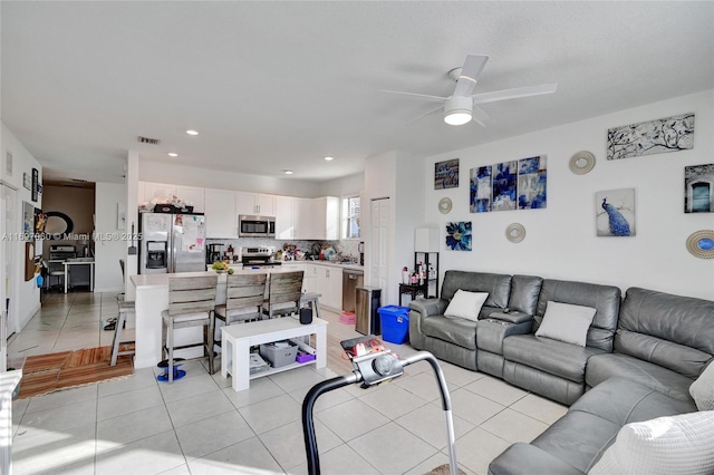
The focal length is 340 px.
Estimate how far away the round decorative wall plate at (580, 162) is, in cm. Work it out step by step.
Endpoints: (568, 162), (595, 162)
True size ≈ 29.1 cm
Apparent size = 595 - 568 = 27 px
Distance from the camera = focal length * true size / apparent size = 340 * 29.1 / 27 = 366.4 cm
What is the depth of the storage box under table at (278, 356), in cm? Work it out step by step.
Endpoints: (258, 352), (298, 352)
True size ≈ 41.2 cm
Apparent size = 298 - 258 = 40 px
Distance from the camera = focal length * true size / apparent size = 340 * 41.2 / 40 = 350.2 cm
